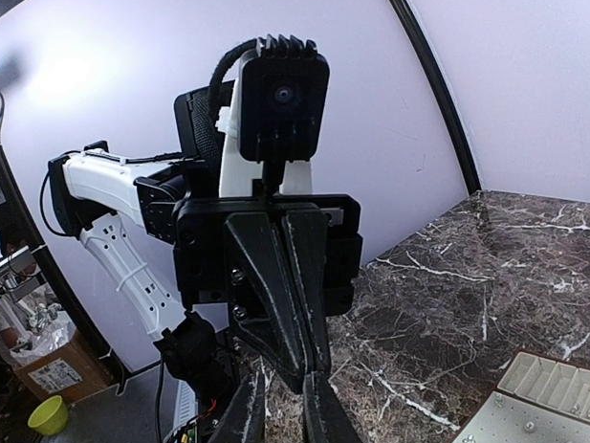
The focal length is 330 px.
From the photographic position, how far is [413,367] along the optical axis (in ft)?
1.229

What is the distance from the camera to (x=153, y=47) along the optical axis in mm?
568

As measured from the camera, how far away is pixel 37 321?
25.99 inches

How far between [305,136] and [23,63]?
29.76 inches

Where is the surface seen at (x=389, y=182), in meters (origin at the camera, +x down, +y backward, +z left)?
(-0.092, -0.752, -0.224)

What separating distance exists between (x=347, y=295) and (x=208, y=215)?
9.1cm

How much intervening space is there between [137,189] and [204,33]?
48.6 cm

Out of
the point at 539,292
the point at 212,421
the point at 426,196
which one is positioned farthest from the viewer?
the point at 426,196

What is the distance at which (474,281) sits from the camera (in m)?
0.466

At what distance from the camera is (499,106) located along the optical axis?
0.608m

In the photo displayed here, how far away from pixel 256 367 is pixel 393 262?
34.2 centimetres

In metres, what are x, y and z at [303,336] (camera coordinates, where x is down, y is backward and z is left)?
(0.039, -0.106, -0.003)

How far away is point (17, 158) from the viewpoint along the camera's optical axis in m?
0.516

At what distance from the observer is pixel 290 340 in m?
0.105

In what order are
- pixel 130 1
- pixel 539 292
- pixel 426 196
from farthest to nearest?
pixel 426 196 > pixel 130 1 > pixel 539 292

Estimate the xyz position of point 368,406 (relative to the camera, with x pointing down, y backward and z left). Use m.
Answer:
(0.224, -0.350, -0.091)

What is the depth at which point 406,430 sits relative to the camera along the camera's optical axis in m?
0.292

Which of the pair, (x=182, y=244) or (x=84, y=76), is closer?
(x=182, y=244)

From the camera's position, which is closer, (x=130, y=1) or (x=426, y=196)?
(x=130, y=1)

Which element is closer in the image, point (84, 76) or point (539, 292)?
point (539, 292)

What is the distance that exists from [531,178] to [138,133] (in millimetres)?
857

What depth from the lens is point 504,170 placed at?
68.3 centimetres

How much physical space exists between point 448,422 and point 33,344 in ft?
2.812
